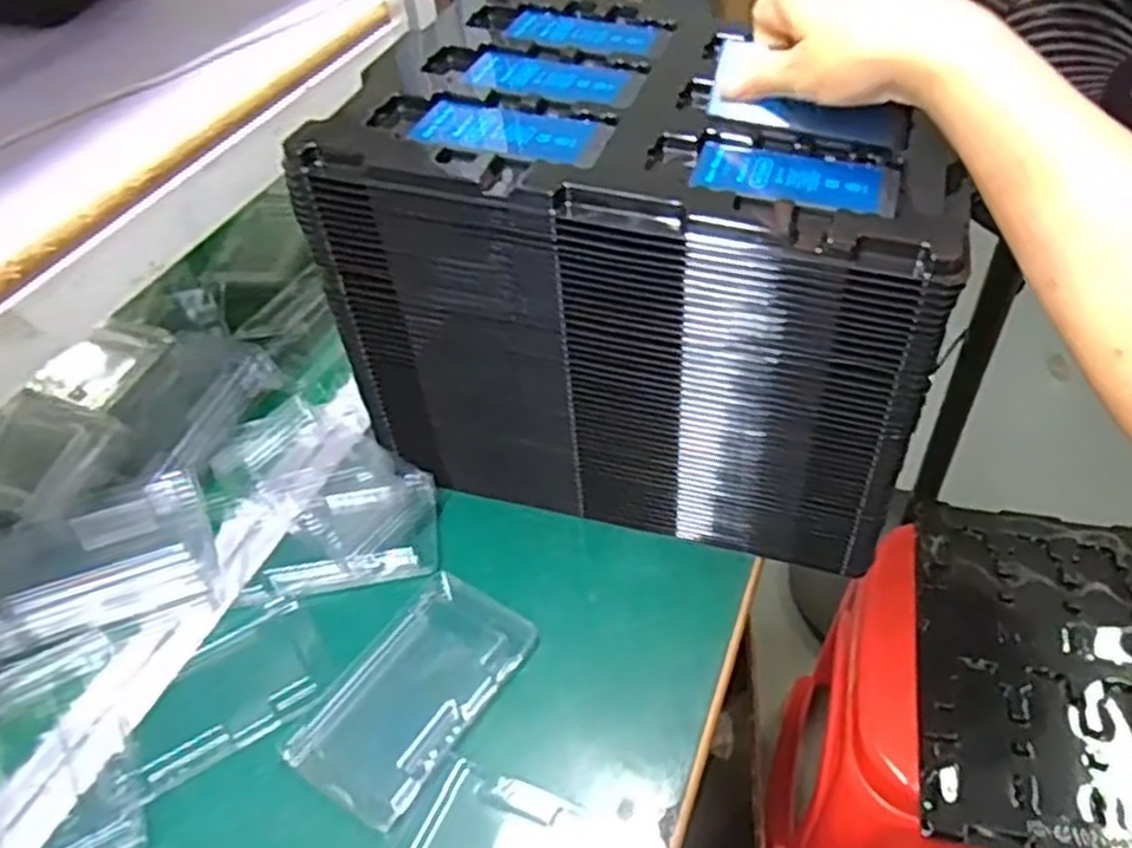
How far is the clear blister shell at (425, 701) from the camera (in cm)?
48.2
